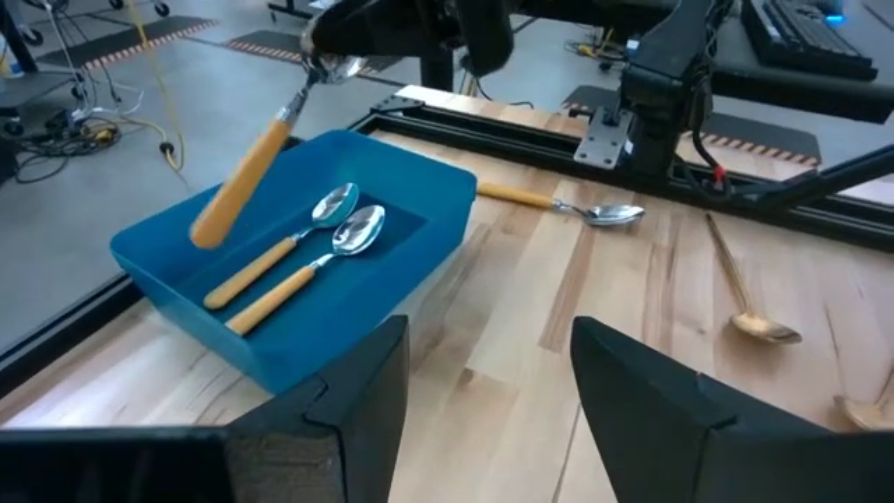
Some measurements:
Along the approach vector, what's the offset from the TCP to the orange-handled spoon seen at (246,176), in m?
About 0.189 m, forward only.
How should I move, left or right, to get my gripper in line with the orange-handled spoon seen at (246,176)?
Left, judging by the image.
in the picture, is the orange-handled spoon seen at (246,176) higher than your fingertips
Yes.
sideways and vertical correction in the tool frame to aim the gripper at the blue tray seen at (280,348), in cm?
The gripper should go 11.2 cm to the left and 8.7 cm down.
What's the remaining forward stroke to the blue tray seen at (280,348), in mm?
135 mm.
